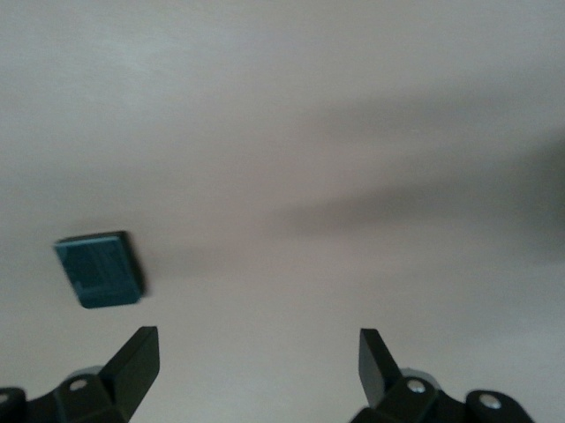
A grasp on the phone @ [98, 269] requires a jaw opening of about 8 cm.
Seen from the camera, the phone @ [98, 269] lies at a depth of 36 cm.
